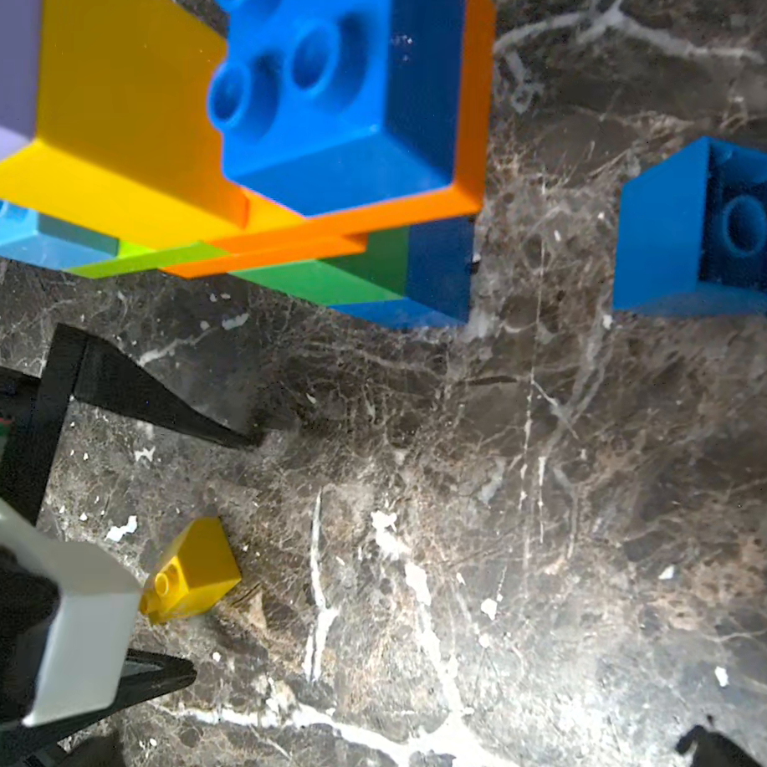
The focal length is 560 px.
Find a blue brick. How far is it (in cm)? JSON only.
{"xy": [334, 90], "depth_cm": 7.1}
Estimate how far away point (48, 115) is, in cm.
8.3
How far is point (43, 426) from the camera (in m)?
0.184
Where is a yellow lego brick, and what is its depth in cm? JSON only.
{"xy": [196, 575], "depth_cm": 24.6}
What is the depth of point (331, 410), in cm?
22.8
